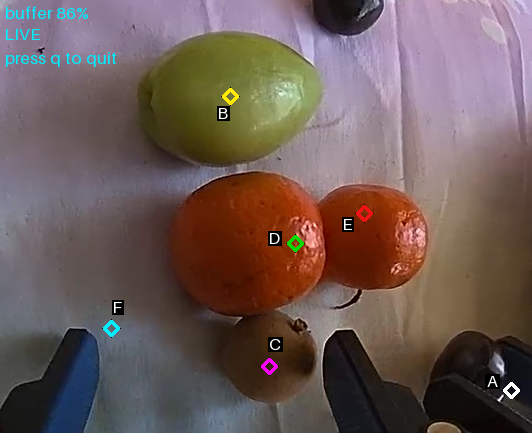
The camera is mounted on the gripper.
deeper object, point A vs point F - point A
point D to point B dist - 4.1 centimetres
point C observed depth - 12.0 centimetres
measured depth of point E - 13.5 centimetres
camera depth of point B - 12.3 centimetres
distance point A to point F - 13.2 centimetres
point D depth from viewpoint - 12.0 centimetres
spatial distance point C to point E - 4.9 centimetres
